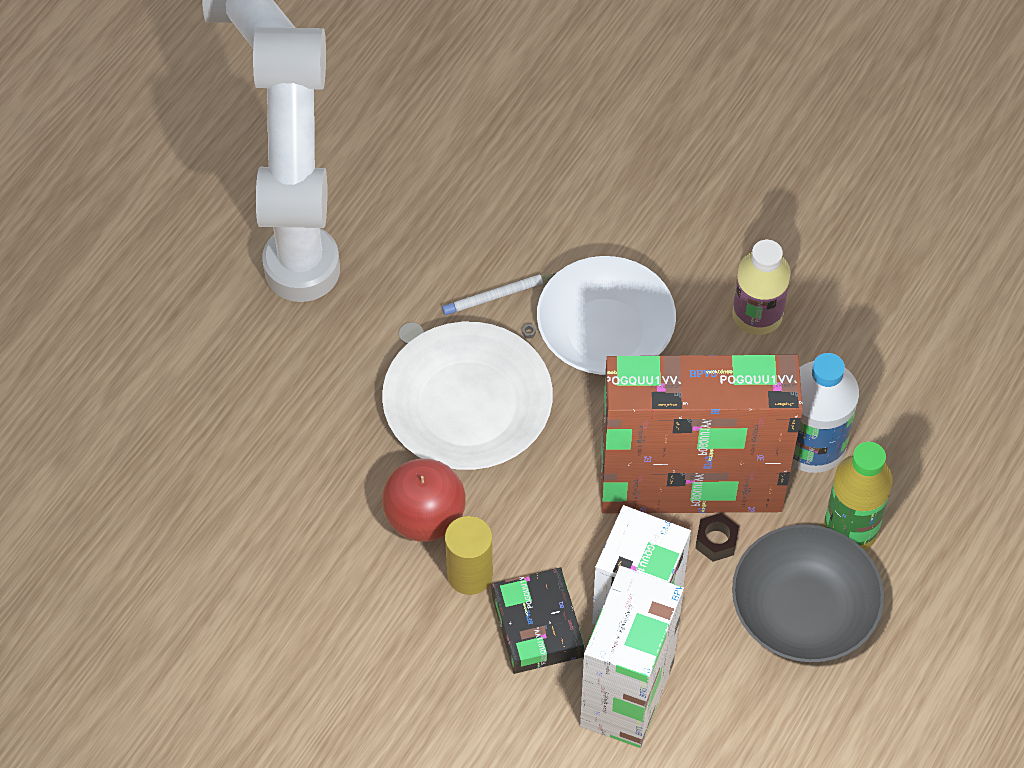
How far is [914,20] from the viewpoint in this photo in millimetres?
2741

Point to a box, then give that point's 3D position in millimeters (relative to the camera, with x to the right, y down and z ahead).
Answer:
(699, 432), at (174, 45, 2292)

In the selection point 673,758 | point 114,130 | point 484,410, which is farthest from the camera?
point 114,130

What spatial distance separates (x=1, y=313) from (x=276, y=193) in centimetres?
34.2

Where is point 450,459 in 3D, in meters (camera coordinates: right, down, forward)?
(-0.061, 0.075, 2.448)

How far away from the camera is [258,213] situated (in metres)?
2.436

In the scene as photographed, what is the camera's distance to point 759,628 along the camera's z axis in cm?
235.9

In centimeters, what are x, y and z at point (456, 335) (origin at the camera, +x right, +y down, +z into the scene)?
(-5.7, -5.0, 251.9)

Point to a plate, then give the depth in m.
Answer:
[467, 395], 2.499 m

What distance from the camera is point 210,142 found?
2.662 meters

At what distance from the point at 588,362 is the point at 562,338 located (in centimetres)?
3.8

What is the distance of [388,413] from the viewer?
2469 mm

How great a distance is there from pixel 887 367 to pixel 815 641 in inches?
12.60

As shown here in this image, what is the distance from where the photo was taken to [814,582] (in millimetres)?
2394

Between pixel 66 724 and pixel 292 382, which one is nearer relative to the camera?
pixel 66 724

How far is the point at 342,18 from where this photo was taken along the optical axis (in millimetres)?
2745

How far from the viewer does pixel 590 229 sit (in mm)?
2604

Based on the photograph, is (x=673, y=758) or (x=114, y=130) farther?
(x=114, y=130)

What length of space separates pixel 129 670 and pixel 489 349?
48.9cm
